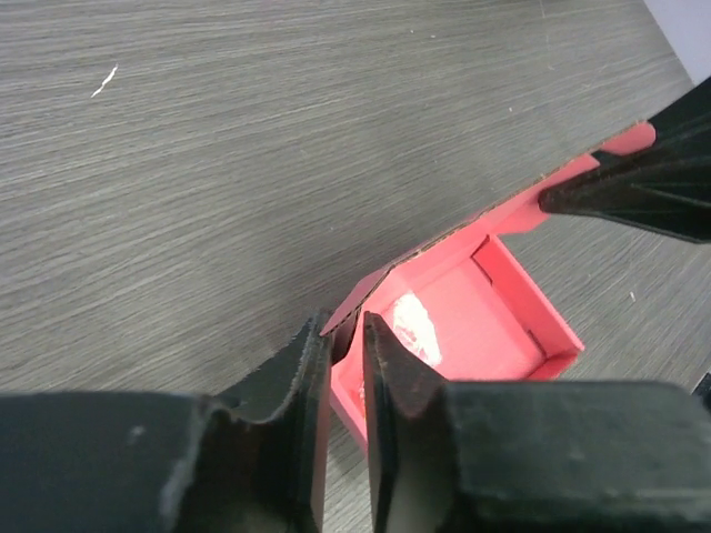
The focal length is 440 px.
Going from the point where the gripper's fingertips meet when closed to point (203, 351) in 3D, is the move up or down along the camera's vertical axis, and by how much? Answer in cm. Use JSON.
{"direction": "down", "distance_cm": 2.2}

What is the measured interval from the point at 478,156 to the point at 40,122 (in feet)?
0.932

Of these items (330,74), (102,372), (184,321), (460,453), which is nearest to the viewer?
(460,453)

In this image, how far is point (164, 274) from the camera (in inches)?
8.53

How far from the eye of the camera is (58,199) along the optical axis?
0.206 meters

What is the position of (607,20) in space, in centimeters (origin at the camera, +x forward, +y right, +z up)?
(51.6, 30.0, 29.7)

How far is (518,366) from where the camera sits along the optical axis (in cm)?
27.3

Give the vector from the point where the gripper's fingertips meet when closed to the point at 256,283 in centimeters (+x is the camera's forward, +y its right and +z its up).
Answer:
(8.6, -5.1, 1.0)

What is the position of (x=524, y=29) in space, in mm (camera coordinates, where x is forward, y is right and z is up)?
(431, 168, 239)

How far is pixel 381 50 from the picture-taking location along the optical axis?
333mm

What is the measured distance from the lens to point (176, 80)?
25.1cm

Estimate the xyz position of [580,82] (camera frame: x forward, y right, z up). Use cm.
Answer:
(44.4, 23.0, 19.2)

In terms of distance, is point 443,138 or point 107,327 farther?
point 443,138

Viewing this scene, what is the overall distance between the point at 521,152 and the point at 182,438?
0.385m

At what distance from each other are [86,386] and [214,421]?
189 millimetres

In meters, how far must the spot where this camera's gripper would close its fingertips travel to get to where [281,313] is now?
0.095

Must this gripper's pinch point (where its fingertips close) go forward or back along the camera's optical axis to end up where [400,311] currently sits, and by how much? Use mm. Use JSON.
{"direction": "forward", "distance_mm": 112}

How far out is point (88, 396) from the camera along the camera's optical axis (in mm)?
34

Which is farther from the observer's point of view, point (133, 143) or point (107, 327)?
point (133, 143)

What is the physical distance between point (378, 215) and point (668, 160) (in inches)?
6.18

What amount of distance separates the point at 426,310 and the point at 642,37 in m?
0.528

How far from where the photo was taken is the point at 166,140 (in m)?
0.238

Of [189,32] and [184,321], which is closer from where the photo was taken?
[184,321]

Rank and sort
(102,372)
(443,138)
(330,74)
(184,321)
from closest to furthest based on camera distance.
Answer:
(102,372)
(184,321)
(330,74)
(443,138)

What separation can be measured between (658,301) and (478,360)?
0.234 meters

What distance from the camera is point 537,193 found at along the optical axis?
209 millimetres

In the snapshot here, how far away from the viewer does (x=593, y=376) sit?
32.5cm
